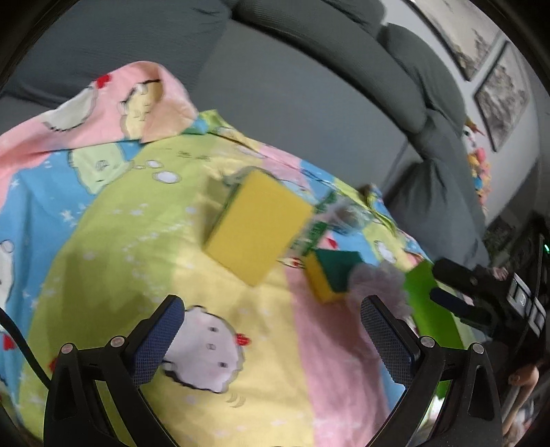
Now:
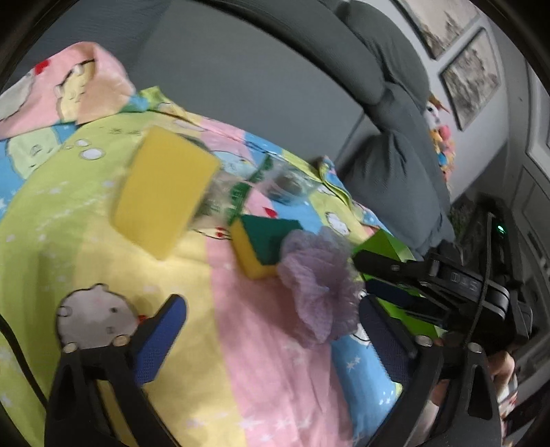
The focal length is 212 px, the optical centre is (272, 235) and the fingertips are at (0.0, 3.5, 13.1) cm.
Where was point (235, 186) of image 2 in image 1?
[315, 224]
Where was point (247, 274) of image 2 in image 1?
[320, 300]
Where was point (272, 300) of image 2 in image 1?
[338, 321]
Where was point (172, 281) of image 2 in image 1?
[262, 304]
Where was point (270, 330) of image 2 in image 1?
[335, 346]
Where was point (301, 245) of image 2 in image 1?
[365, 277]
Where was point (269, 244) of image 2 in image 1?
[339, 275]
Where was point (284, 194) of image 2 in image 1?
[343, 226]
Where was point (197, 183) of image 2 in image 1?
[291, 223]
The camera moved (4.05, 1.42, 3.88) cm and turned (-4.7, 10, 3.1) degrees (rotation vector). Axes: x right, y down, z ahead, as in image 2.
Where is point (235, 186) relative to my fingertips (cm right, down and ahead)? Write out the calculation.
In image 1: (315, 224)
Lens distortion: small
Corrected for the turn = (315, 224) rotated by (4.7, -10, -3.1) degrees = (276, 206)
Parallax in x = 276 - 235 = 41 px
Pixels from centre = 276 - 272 = 4 px
Depth = (focal length * move right - pixels from centre * move ahead) / parallax = (212 * 4.05 - 4 * 3.88) / 41 = (858.6 - 15.52) / 41 = 843.08 / 41 = 20.6 cm
Right of the camera ≈ -3.8 cm
Down from the camera ≈ -4.9 cm
From the fingertips = (right, down, depth) - fingertips = (-3.8, -4.9, 20.6) - (0.0, 3.5, 13.1) = (-3.8, -8.4, 7.5) cm
Between the fingers? no
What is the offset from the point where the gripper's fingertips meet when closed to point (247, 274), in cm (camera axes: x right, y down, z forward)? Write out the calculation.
In image 1: (320, 300)
Lens distortion: too large to triangulate
Depth by eye ≈ 20.5 cm
Right of the camera = (x - centre x) * depth / focal length = (247 - 272) * 20.5 / 212 = -2.4 cm
Down from the camera = (y - centre y) * depth / focal length = (274 - 235) * 20.5 / 212 = 3.8 cm
From the fingertips = (right, down, depth) - fingertips = (-2.4, 3.8, 20.5) - (0.0, 3.5, 13.1) = (-2.4, 0.3, 7.4) cm
Between the fingers? no
